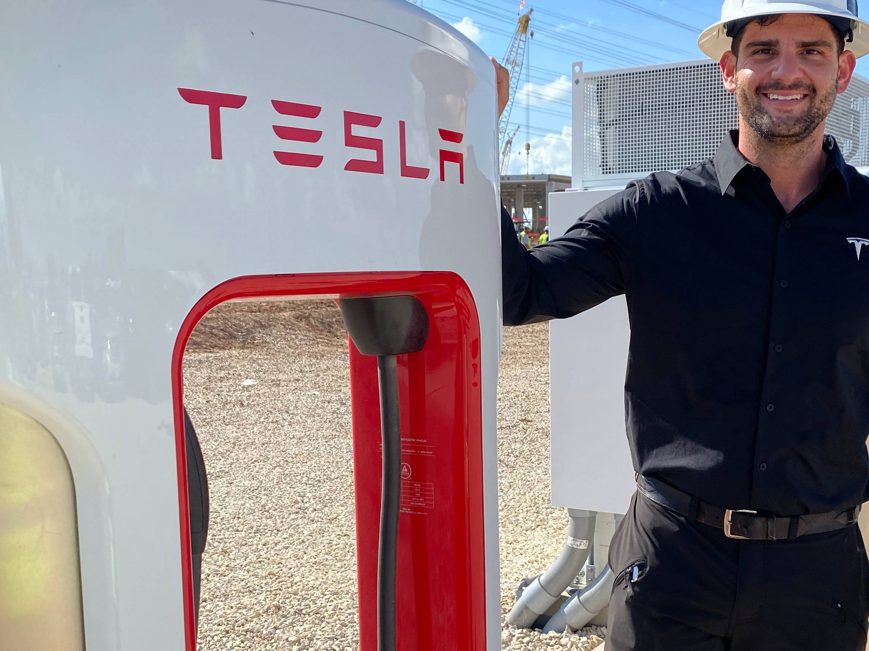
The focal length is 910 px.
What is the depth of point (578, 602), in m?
3.79
